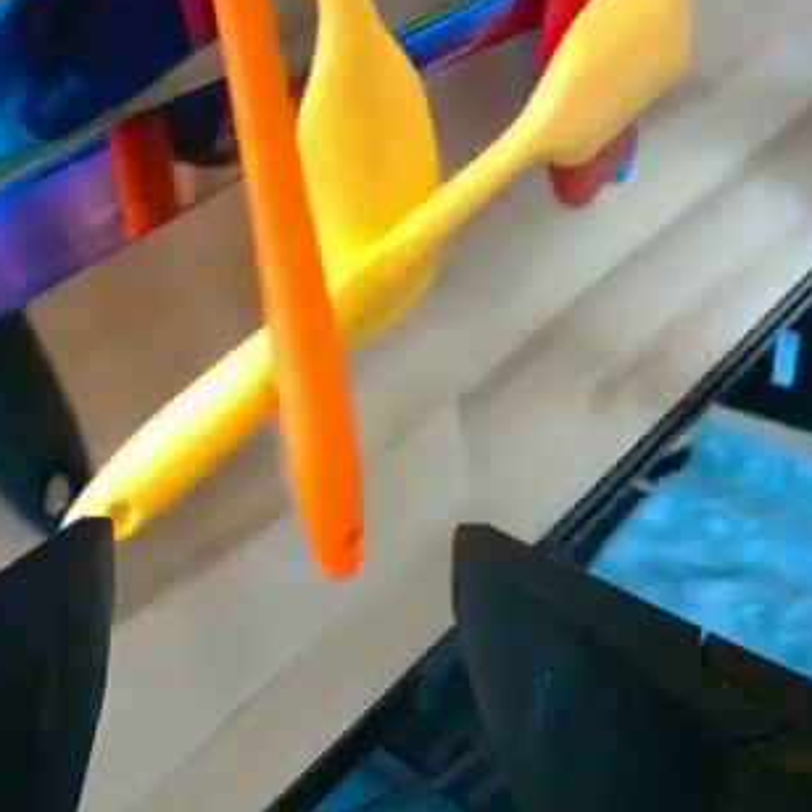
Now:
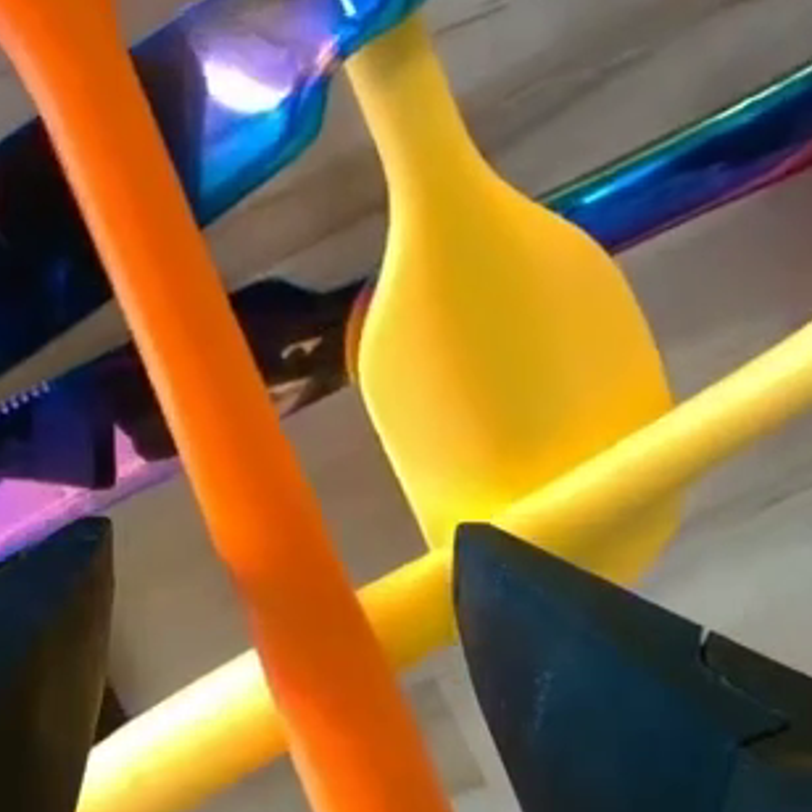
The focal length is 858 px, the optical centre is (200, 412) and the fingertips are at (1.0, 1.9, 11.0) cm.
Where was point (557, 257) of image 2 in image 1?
[398, 71]
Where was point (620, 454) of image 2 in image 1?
[427, 210]
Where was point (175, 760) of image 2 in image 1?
[184, 450]
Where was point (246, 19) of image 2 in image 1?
out of view
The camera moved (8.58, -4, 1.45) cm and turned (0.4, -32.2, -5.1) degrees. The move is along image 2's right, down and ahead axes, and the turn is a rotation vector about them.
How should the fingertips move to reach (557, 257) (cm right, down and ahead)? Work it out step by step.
In image 1: (398, 71)
Lens distortion: small
Corrected for the turn = (398, 71) rotated by (-0.4, 32.2, 5.1) degrees = (1111, -2)
Parallax in x = 1111 − 557 = 554 px
Pixels from centre = 1111 − 200 = 911 px
Depth = (focal length × move right − pixels from centre × move ahead) ÷ parallax = (858 × 8.58 − 911 × 1.45) ÷ 554 = (7361.64 − 1320.95) ÷ 554 = 6040.69 ÷ 554 = 10.9 cm
Right of the camera = (x − centre x) × depth ÷ focal length = (557 − 200) × 10.9 ÷ 858 = 4.5 cm
Down from the camera = (y − centre y) × depth ÷ focal length = (257 − 412) × 10.9 ÷ 858 = -2.0 cm
Offset = (right, down, depth) − fingertips = (4.5, -2.0, 10.9) − (1.0, 1.9, 11.0) = (3.5, -3.9, -0.1) cm
If I closed now, would that point be between the fingertips? no
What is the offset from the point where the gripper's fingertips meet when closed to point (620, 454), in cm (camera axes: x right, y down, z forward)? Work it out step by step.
In image 1: (427, 210)
Lens distortion: small
Corrected for the turn = (427, 210) rotated by (-0.4, 32.2, 5.1) degrees = (1148, 190)
Parallax in x = 1148 − 620 = 528 px
Pixels from centre = 1148 − 200 = 948 px
Depth = (focal length × move right − pixels from centre × move ahead) ÷ parallax = (858 × 8.58 − 948 × 1.45) ÷ 528 = (7361.64 − 1374.6) ÷ 528 = 5987.04 ÷ 528 = 11.3 cm
Right of the camera = (x − centre x) × depth ÷ focal length = (620 − 200) × 11.3 ÷ 858 = 5.5 cm
Down from the camera = (y − centre y) × depth ÷ focal length = (454 − 412) × 11.3 ÷ 858 = 0.6 cm
Offset = (right, down, depth) − fingertips = (5.5, 0.6, 11.3) − (1.0, 1.9, 11.0) = (4.5, -1.3, 0.3) cm
If I closed now, would that point be between the fingertips? maybe
